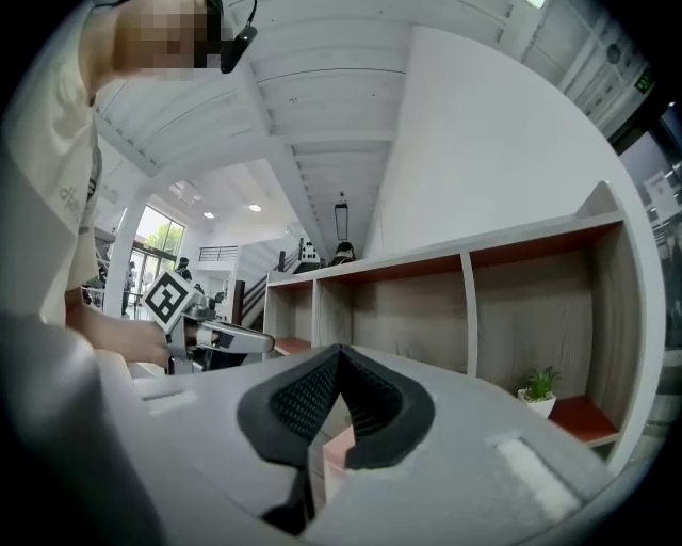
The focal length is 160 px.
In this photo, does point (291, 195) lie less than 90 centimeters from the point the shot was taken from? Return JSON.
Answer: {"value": false}
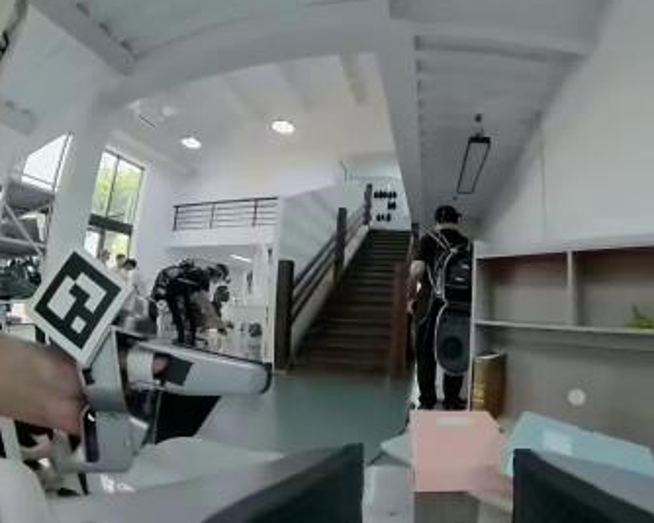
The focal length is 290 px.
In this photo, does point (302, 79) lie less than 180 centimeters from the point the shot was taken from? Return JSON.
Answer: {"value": false}
